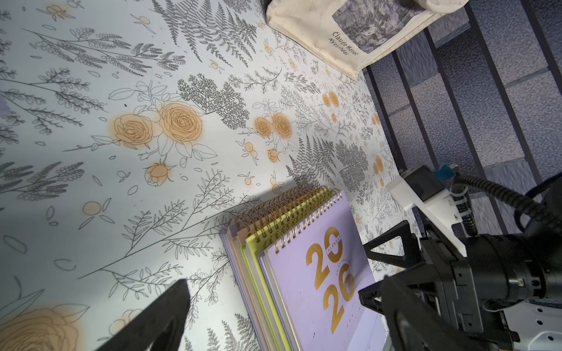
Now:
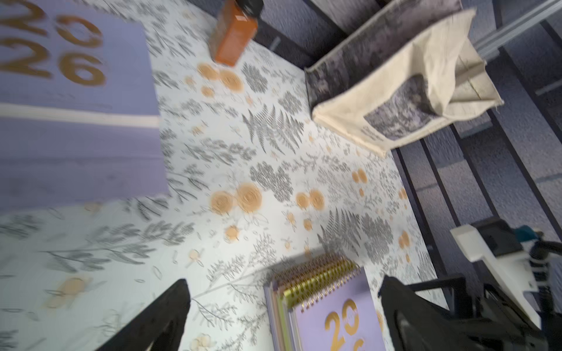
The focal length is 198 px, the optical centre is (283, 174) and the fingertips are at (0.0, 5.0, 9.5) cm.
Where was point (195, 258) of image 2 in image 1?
[97, 213]
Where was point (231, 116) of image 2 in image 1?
out of view
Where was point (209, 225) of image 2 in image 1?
[116, 165]
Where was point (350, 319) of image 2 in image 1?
[333, 247]
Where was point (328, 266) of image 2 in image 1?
[301, 198]
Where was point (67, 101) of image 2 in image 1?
out of view
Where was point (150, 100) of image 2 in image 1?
out of view
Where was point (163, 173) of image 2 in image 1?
out of view
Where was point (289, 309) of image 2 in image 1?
[260, 254]
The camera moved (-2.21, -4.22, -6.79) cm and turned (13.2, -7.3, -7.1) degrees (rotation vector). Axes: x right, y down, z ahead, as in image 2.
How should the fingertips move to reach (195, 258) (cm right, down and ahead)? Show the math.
Same point in image 1: (97, 213)
Lens distortion: small
With the camera's turn undone = (97, 213) rotated by (-13.2, 7.3, 7.1) degrees = (125, 235)
Shift in x = 125 - 195 = -70 px
Pixels from centre = 125 - 283 = -158 px
Depth = (focal length · move right - pixels from centre · move ahead) / shift = (198 · (-2.21) - (-158) · (-6.79)) / (-70) = (-437.58 - 1072.82) / (-70) = -1510.4 / (-70) = 21.6 cm
Right of the camera ≈ -9.6 cm
Down from the camera ≈ 8.6 cm
Offset = (right, down, depth) - fingertips = (-9.6, 8.6, 21.6) - (0.0, 5.0, 9.5) = (-9.6, 3.6, 12.1) cm
Between the fingers? no
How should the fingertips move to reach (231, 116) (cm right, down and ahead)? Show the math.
Same point in image 1: out of view, so can't triangulate
Depth by eye ≈ 31.2 cm
Right of the camera ≈ -8.2 cm
Down from the camera ≈ -8.6 cm
Offset = (right, down, depth) - fingertips = (-8.2, -8.6, 31.2) - (0.0, 5.0, 9.5) = (-8.2, -13.6, 21.7) cm
Between the fingers? no
